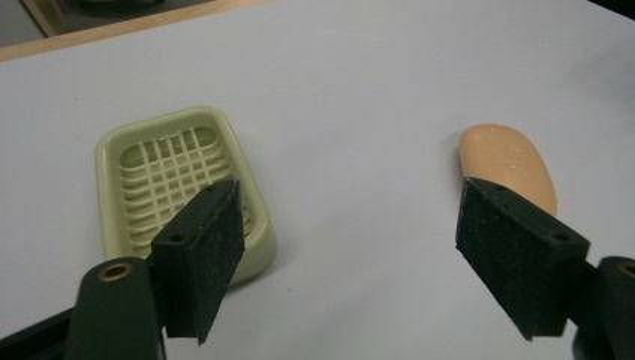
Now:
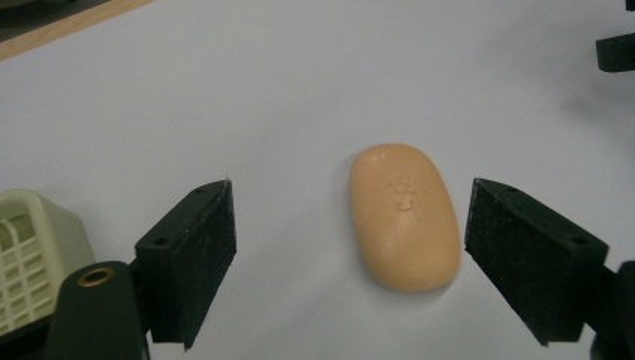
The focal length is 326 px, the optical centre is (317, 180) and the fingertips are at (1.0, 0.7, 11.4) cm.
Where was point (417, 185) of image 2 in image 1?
[521, 154]
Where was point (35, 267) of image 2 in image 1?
[215, 164]
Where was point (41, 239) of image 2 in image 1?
[229, 141]
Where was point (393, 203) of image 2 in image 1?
[503, 163]
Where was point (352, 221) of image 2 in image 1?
[462, 177]
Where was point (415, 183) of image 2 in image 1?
[520, 152]
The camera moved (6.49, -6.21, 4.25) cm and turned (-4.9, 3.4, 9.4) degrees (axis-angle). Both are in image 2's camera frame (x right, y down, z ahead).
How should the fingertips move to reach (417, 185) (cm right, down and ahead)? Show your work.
In image 1: (521, 154)
Lens distortion: small
With the camera's turn undone = (521, 154) rotated by (4.9, -3.4, -9.4) degrees = (489, 96)
Shift in y = 96 - 185 = -89 px
Pixels from centre = 96 - 180 = -84 px
Depth = (focal length * move down - pixels from centre * move ahead) / shift = (326 * (-6.21) - (-84) * 4.25) / (-89) = (-2024.46 - (-357)) / (-89) = -1667.46 / (-89) = 18.7 cm
Right of the camera = (x - centre x) * depth / focal length = (417 - 317) * 18.7 / 326 = 5.7 cm
Down from the camera = (y - centre y) * depth / focal length = (185 - 180) * 18.7 / 326 = 0.3 cm
Offset = (right, down, depth) - fingertips = (5.7, 0.3, 18.7) - (1.0, 0.7, 11.4) = (4.7, -0.4, 7.3) cm
Between the fingers? no
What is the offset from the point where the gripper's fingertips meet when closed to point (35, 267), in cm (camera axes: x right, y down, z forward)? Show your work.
In image 1: (215, 164)
Lens distortion: small
With the camera's turn undone = (215, 164) rotated by (4.9, -3.4, -9.4) degrees = (189, 154)
Shift in x = 189 - 35 = 154 px
Pixels from centre = 189 - 317 = -128 px
Depth = (focal length * move right - pixels from centre * move ahead) / shift = (326 * 6.49 - (-128) * 4.25) / 154 = (2115.74 - (-544)) / 154 = 2659.74 / 154 = 17.3 cm
Right of the camera ~ -15.2 cm
Down from the camera ~ 4.7 cm
Offset = (right, down, depth) - fingertips = (-15.2, 4.7, 17.3) - (1.0, 0.7, 11.4) = (-16.2, 4.0, 5.9) cm
Between the fingers? no
